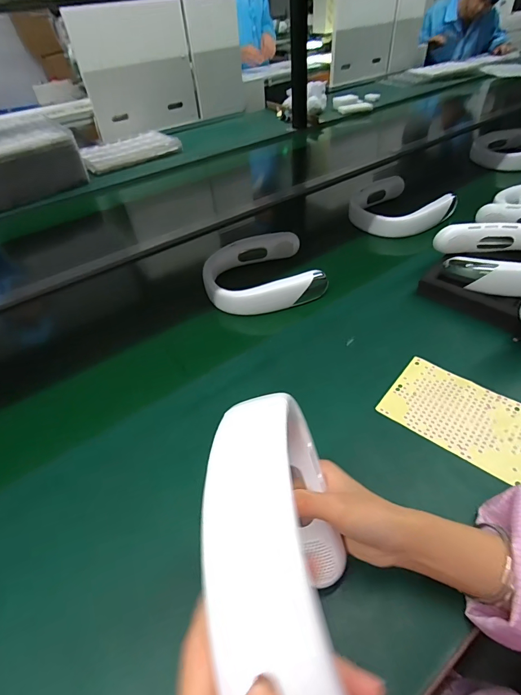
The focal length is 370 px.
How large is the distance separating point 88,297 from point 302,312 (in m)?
1.632

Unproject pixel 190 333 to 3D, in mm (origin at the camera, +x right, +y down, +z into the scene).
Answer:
(-114, -23, 598)

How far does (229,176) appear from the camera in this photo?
1.712 meters

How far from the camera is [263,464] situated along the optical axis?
0.173 metres

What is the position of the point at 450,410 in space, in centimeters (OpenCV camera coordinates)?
(23.4, 7.8, 45.2)

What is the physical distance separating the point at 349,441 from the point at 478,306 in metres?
0.311

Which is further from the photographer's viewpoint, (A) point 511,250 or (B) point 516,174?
(B) point 516,174

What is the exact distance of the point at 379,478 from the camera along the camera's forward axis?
1.322 feet

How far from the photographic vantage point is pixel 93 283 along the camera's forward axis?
1.918 metres

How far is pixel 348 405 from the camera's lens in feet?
1.549

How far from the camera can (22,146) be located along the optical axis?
103.5cm

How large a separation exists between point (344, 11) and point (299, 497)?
2.255 meters

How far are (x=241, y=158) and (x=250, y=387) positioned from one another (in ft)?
4.820

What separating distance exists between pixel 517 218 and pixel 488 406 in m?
0.382

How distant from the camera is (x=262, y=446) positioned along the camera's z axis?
18.3cm

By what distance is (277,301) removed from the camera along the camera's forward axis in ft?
2.026

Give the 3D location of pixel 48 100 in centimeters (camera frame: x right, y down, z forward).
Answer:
(-119.2, -139.3, 206.2)

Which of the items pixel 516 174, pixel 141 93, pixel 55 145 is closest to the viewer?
pixel 516 174

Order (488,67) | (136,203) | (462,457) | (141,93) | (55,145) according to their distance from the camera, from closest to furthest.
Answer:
(462,457) → (55,145) → (141,93) → (136,203) → (488,67)

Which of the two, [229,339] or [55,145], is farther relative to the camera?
[55,145]

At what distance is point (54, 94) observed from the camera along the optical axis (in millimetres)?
2080

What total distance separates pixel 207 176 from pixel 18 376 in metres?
1.322

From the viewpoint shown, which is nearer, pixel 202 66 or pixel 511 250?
pixel 511 250
